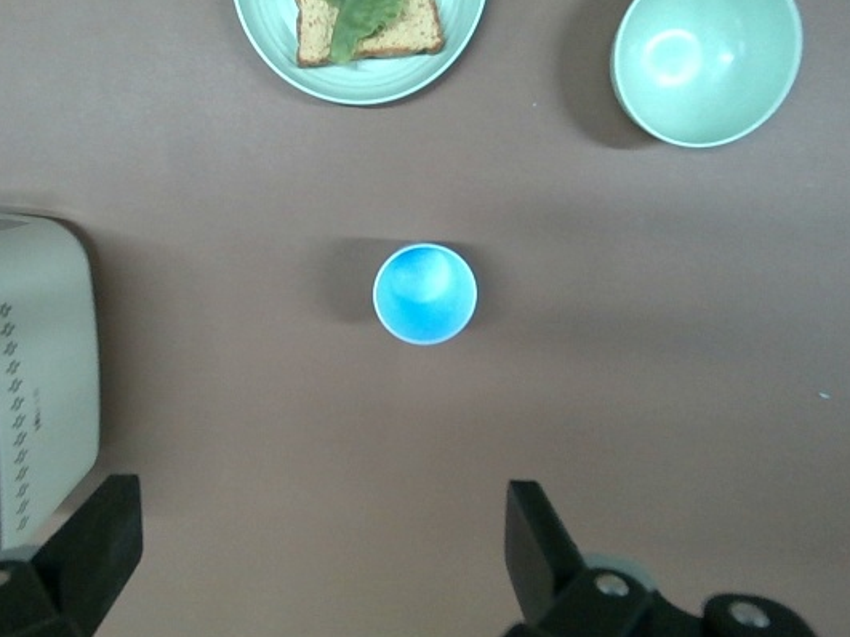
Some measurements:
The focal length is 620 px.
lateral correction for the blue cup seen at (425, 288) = right
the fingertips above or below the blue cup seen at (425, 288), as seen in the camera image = below
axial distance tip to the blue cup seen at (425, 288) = 15.0 inches
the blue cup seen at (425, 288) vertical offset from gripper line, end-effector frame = up: 0.8 inches
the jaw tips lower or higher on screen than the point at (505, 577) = higher
